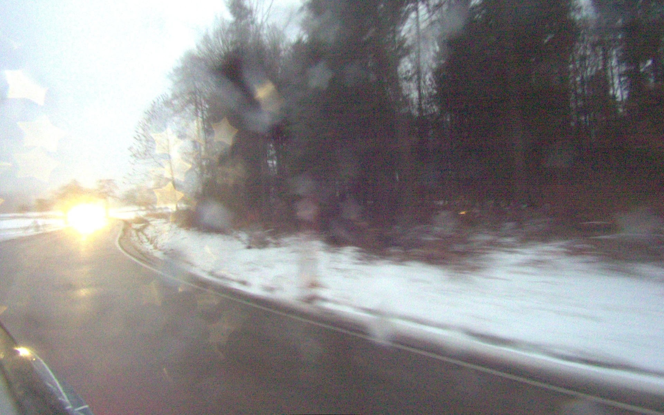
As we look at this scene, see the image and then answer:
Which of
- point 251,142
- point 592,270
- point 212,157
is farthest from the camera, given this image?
point 212,157

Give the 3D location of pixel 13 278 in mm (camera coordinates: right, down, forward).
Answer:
(-7531, 1681, 8297)

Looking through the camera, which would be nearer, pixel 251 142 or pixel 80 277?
pixel 80 277

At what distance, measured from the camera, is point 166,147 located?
3443 cm

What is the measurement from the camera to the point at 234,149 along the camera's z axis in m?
21.6

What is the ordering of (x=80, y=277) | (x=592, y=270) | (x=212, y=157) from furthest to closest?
1. (x=212, y=157)
2. (x=80, y=277)
3. (x=592, y=270)

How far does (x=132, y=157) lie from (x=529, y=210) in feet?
109

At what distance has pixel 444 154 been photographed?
22.8 meters

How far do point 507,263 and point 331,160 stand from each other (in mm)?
7649

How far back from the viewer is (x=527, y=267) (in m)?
7.82

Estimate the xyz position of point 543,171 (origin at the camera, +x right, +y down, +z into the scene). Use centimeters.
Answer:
(1380, -216, 2195)

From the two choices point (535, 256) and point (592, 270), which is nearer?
point (592, 270)

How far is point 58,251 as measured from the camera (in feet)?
46.5

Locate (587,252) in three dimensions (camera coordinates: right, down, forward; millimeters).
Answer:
(6570, 1136, 8695)

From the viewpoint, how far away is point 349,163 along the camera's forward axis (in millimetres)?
13974

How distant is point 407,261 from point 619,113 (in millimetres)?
19218

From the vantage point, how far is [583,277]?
690 cm

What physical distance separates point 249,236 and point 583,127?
66.1ft

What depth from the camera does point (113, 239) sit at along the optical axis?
2062 centimetres

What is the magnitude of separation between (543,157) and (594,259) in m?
16.8

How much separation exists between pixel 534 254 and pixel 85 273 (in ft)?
40.6

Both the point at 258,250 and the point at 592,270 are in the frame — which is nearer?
the point at 592,270

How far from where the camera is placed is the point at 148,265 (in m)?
10.9
